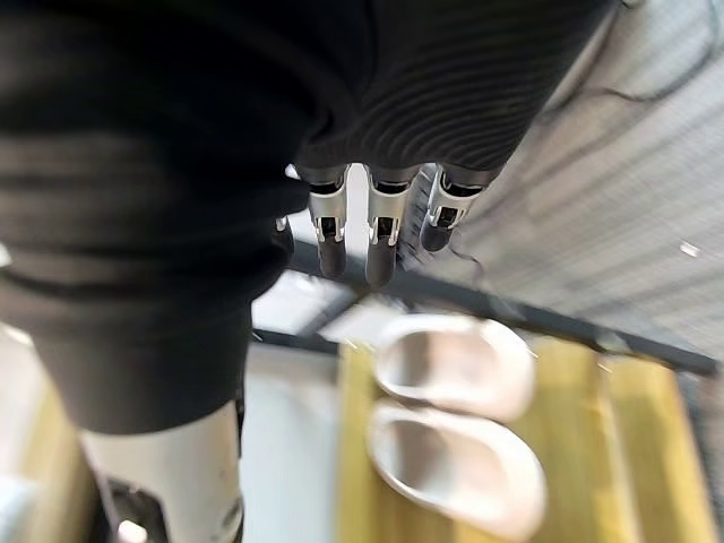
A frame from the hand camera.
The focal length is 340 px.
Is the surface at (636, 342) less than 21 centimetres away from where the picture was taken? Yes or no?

no

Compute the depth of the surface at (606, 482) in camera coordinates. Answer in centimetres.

37.9 centimetres

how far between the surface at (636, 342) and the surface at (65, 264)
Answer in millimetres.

604 millimetres

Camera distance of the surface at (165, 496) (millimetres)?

70 millimetres

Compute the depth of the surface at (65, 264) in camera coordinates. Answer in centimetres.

4.8 centimetres

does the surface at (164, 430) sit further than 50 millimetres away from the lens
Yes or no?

yes

